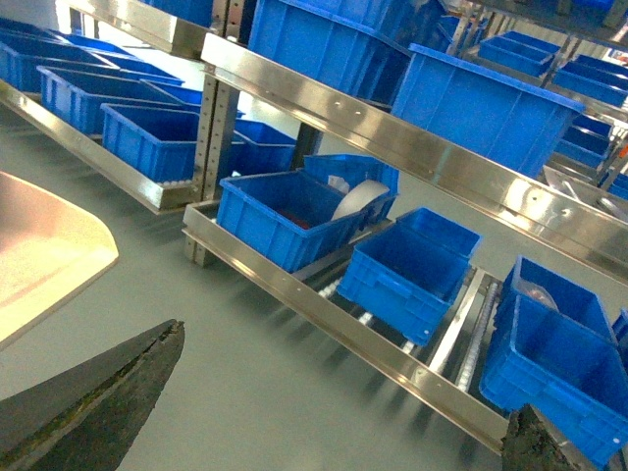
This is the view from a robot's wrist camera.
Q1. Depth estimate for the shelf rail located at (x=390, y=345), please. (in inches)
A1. About 41.5 in

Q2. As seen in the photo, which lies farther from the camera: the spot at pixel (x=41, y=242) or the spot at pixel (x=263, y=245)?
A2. The spot at pixel (x=263, y=245)

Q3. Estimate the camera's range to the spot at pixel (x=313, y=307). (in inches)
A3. About 45.3 in

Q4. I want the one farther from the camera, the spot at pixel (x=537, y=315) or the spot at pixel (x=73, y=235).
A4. The spot at pixel (x=537, y=315)

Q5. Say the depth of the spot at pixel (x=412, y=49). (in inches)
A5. About 31.4 in

